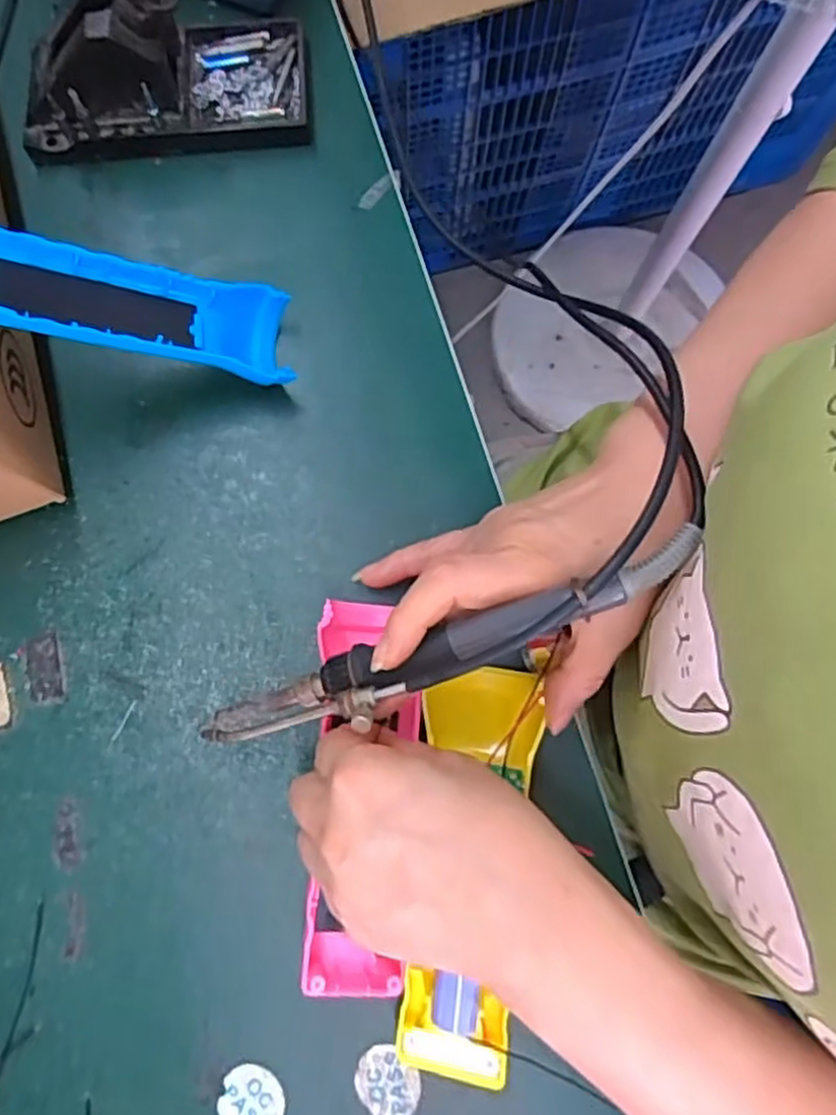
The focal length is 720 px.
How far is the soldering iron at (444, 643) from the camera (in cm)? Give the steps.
Opposite edges: (204, 737), (690, 557)
Actual size parallel to the image plane ≈ 18.9 cm
Size in the image = √((690 − 204)² + (737 − 557)²) = 518 px
Distance from the camera = focal length × actual size / size in the image = 720 × 18.9 / 518 = 26.3 cm
